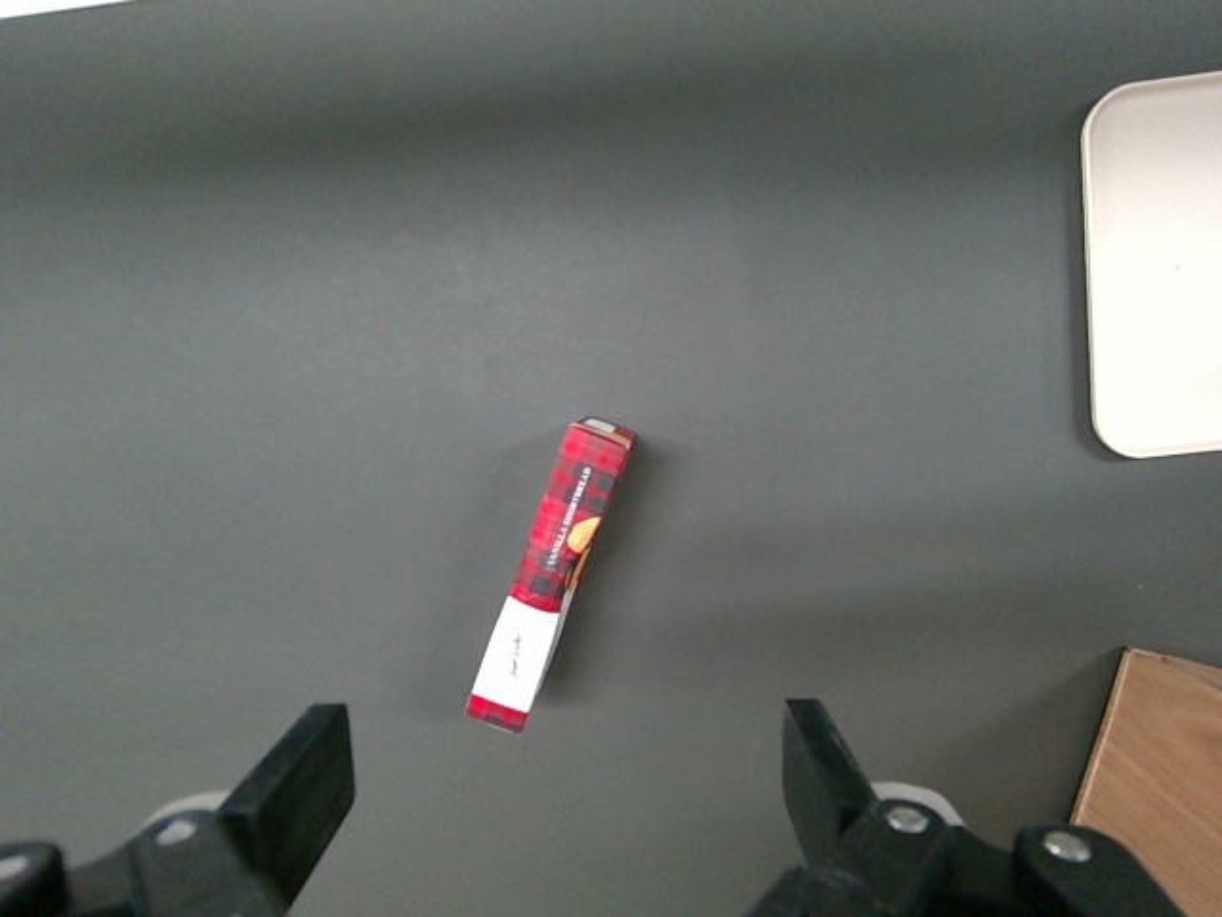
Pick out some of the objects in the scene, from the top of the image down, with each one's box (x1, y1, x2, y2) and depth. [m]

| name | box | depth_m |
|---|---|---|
| white plastic tray | [1083, 73, 1222, 457] | 0.517 |
| red plaid box | [466, 418, 634, 732] | 0.476 |
| wooden block | [1071, 650, 1222, 917] | 0.506 |

